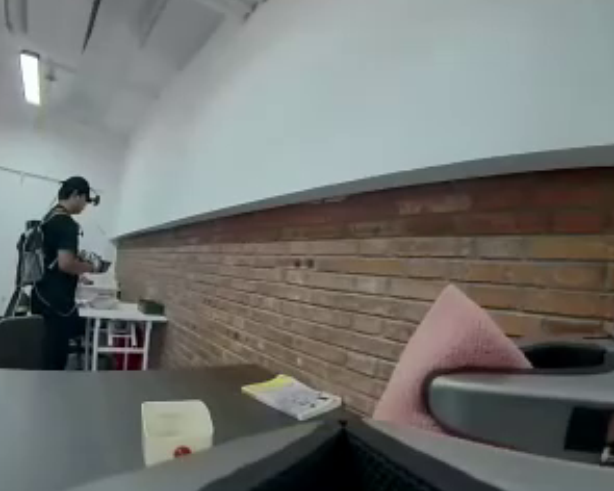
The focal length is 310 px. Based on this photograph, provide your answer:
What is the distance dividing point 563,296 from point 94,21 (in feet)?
12.525

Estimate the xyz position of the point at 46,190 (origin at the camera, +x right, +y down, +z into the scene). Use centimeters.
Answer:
(-413.1, -92.0, 427.4)

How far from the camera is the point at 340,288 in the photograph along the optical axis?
3.374 ft

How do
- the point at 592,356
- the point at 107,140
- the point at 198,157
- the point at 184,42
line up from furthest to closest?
the point at 107,140, the point at 184,42, the point at 198,157, the point at 592,356

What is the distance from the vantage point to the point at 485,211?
0.710 metres

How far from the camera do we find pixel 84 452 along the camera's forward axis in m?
0.473

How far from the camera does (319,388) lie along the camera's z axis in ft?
3.328

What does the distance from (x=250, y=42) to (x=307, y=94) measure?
985mm

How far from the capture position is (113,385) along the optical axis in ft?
2.711

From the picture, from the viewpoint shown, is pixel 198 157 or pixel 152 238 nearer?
pixel 198 157

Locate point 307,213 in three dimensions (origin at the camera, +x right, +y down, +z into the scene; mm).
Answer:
(-1, -128, 1234)

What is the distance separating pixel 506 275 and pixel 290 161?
2.657ft

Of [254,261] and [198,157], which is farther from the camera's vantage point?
[198,157]

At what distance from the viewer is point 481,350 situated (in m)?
0.111

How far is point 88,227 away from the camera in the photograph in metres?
4.593

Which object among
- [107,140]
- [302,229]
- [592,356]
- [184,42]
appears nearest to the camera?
[592,356]

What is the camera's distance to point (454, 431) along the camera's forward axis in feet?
0.329

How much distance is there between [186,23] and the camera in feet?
8.535

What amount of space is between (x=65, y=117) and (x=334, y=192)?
220.27 inches

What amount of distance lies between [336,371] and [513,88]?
93.4cm

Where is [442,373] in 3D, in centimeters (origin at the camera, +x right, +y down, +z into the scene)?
(5.5, 5.2, 11.4)

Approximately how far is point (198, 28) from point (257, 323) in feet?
9.417

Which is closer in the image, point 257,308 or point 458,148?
point 458,148
